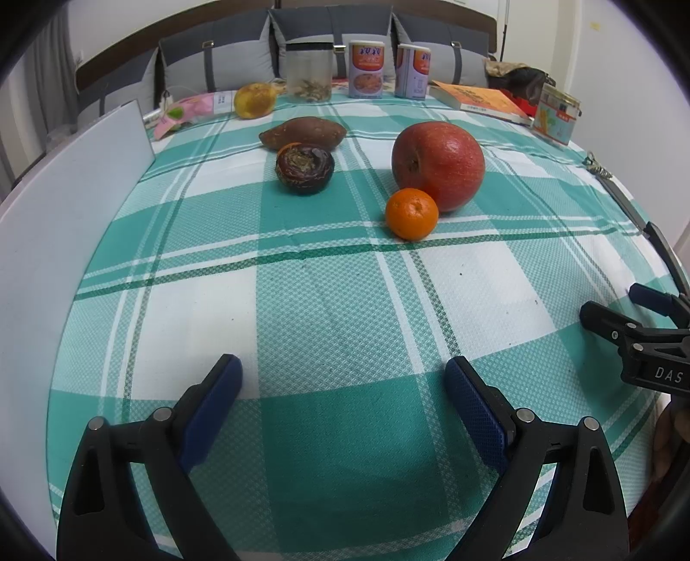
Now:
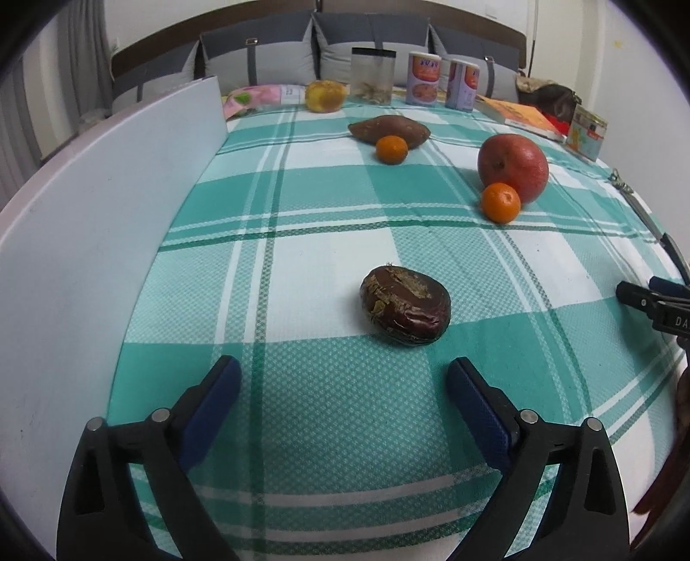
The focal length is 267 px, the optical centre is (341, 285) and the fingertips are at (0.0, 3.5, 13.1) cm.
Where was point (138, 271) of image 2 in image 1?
[54, 325]
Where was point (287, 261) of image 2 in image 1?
[156, 313]
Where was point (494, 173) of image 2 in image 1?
[410, 174]
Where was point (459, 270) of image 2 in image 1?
[326, 318]
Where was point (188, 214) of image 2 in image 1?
[99, 258]
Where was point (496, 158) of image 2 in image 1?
[410, 156]
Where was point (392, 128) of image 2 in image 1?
[298, 133]
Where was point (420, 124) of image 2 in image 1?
[335, 124]
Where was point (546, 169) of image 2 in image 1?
[480, 163]
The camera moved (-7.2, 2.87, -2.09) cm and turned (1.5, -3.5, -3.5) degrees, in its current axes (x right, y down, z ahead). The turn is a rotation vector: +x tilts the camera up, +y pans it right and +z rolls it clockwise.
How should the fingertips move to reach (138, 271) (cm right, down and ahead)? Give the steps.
Match in image 1: (54, 325)
Lens distortion: too large to triangulate
Depth ≈ 14.2 cm
Right of the camera ≈ -13.7 cm
Down from the camera ≈ -0.9 cm
Offset = (right, down, depth) − fingertips = (-13.7, -0.9, 14.2) − (0.0, 3.5, 13.1) = (-13.7, -4.4, 1.1) cm
Between the fingers? no
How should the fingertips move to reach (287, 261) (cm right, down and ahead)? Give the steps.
Match in image 1: (156, 313)
Lens distortion: too large to triangulate
Depth ≈ 15.8 cm
Right of the camera = (x − centre x) × depth / focal length = (287 − 341) × 15.8 / 267 = -3.2 cm
Down from the camera = (y − centre y) × depth / focal length = (261 − 285) × 15.8 / 267 = -1.4 cm
Offset = (right, down, depth) − fingertips = (-3.2, -1.4, 15.8) − (0.0, 3.5, 13.1) = (-3.2, -4.9, 2.7) cm
Between the fingers? no
